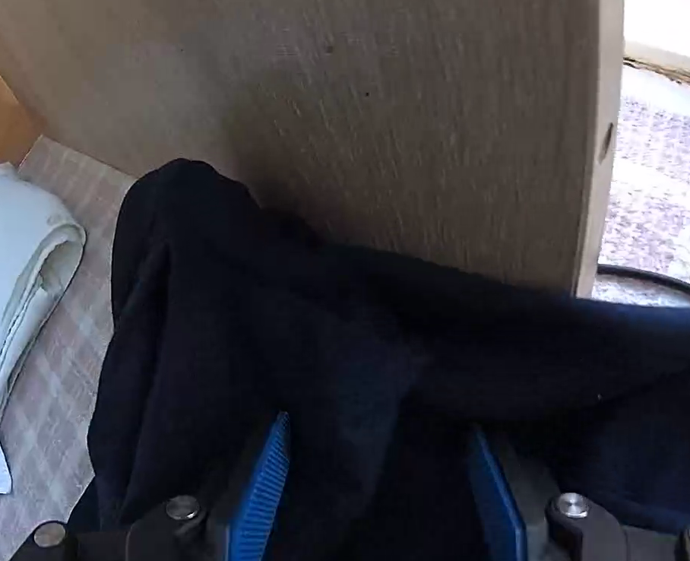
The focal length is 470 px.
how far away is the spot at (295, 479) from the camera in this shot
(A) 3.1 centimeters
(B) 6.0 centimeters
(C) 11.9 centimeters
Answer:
C
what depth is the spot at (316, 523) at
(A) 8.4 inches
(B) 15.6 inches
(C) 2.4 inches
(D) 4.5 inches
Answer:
D
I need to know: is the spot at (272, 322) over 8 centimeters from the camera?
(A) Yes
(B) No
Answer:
A
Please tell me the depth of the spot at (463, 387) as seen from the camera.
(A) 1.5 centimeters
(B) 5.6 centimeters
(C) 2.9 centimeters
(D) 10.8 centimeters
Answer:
D
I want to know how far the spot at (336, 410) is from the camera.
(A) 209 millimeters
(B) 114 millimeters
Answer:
B
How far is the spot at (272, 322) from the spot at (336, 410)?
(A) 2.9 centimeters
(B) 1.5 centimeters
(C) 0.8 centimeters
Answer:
A
